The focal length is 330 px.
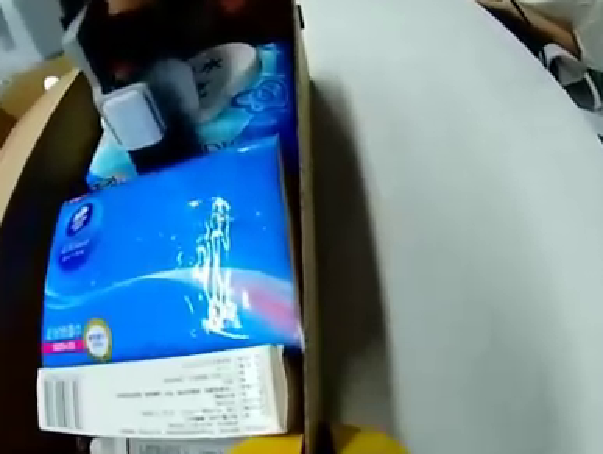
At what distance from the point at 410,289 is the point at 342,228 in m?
0.053

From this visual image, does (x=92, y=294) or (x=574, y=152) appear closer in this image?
(x=92, y=294)

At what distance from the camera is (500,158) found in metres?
0.200

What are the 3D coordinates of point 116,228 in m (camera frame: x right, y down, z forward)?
(-0.087, -0.002, 0.137)

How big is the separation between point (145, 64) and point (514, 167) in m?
0.234

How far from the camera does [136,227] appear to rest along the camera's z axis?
0.135 meters

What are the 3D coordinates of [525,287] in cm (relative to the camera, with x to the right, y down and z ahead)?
(12.9, 3.0, 15.5)

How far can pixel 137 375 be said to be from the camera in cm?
9.8

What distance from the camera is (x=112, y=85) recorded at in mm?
127

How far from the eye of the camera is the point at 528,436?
11.5 centimetres

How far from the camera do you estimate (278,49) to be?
0.651 ft

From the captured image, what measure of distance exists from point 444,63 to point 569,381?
27.4 cm

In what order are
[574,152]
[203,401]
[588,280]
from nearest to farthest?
1. [203,401]
2. [588,280]
3. [574,152]

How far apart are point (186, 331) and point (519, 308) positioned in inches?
6.66

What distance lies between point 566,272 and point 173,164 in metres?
0.233

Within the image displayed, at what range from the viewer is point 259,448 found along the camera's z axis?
80mm

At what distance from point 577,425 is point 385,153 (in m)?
0.211

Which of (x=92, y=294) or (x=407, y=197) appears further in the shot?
(x=407, y=197)

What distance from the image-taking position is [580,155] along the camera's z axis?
193 millimetres

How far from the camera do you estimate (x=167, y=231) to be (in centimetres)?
13.1

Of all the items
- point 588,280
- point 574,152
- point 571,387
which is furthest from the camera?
point 574,152

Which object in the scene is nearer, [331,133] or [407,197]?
[407,197]

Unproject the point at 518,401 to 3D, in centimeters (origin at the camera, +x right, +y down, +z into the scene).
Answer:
(11.4, 8.6, 12.6)
